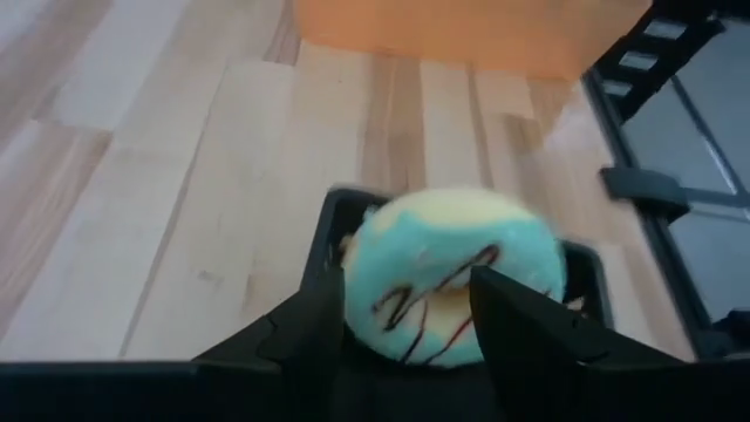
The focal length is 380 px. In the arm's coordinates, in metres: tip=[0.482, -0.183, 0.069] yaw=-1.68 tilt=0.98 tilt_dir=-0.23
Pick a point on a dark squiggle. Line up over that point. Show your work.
Dark squiggle: at (451, 276)
Going straight down, the gripper lands at: (405, 293)
Offset right in the picture: about 0.014 m
Offset up in the picture: about 0.004 m
Picture right, in the arm's axes = (cos(yaw), sin(yaw)) = (cos(-1.68), sin(-1.68)) = (-0.109, -0.994)
Picture up, in the arm's axes = (-sin(yaw), cos(yaw)) = (0.994, -0.109)
Move = offset right * picture right + offset up * picture up = 0.014 * (-0.109, -0.994) + 0.004 * (0.994, -0.109) = (0.002, -0.014) m
Target = tip + move = (0.482, -0.183) + (0.002, -0.014) = (0.484, -0.197) m
Length of the move = sqrt(0.002^2 + (-0.014)^2) = 0.014 m
Lined up to begin with (within 0.02 m)? 0.014 < 0.02, so yes
